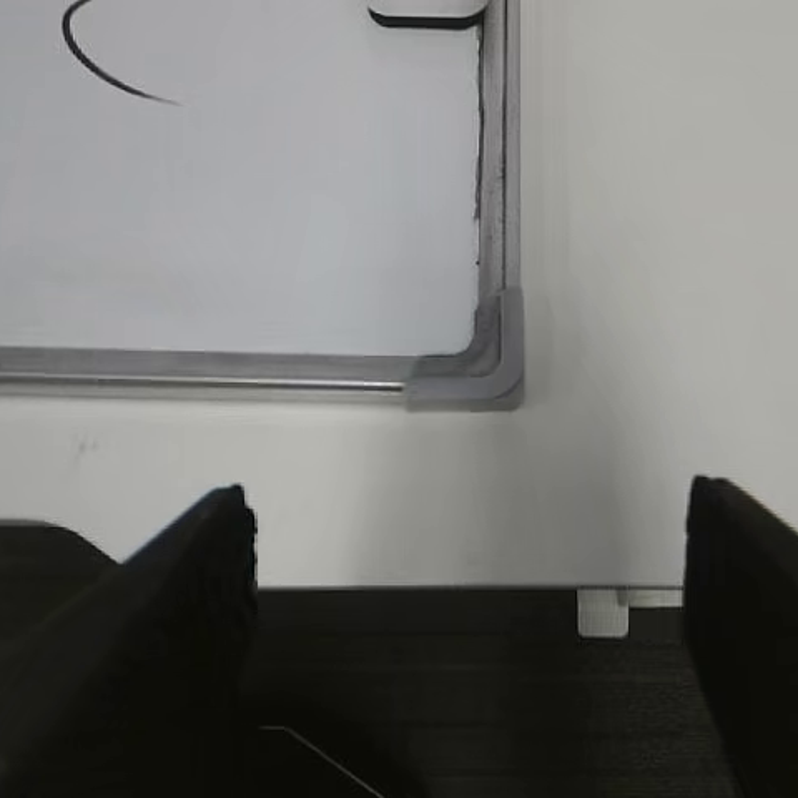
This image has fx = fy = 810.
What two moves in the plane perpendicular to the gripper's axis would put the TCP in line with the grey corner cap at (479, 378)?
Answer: right by 0.9 centimetres, down by 6.2 centimetres
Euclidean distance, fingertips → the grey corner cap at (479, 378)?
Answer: ~19.9 centimetres
